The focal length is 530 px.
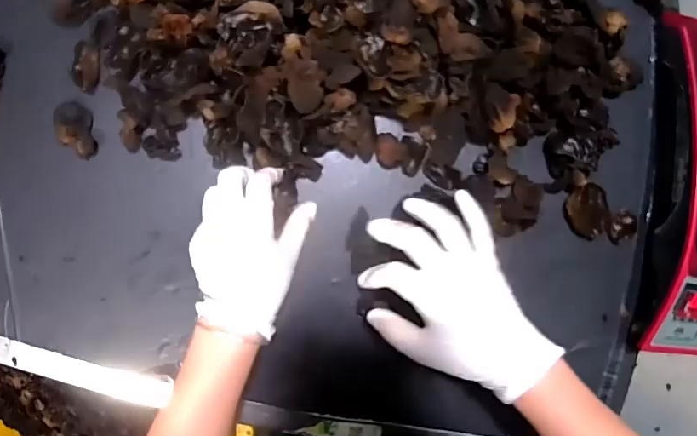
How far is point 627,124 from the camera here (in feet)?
1.487

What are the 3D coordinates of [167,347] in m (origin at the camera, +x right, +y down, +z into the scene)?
(-0.159, 0.112, 0.431)

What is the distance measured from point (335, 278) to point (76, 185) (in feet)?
0.794

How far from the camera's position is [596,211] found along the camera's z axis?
436 mm

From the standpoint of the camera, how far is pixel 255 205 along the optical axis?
38.1 centimetres

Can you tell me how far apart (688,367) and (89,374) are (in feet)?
1.974

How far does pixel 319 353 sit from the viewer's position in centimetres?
43.0

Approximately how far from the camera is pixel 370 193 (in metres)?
0.431

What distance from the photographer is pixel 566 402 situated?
32.6 cm

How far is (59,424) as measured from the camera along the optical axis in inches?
30.20

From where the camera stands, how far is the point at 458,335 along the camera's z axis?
0.347 meters

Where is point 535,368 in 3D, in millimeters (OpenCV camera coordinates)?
(130, 102, 336)

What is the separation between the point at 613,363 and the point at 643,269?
0.095 meters

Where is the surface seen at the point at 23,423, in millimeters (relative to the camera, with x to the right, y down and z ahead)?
(-614, 381, 796)

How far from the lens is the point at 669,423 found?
0.452m

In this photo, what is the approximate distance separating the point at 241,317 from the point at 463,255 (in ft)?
0.542
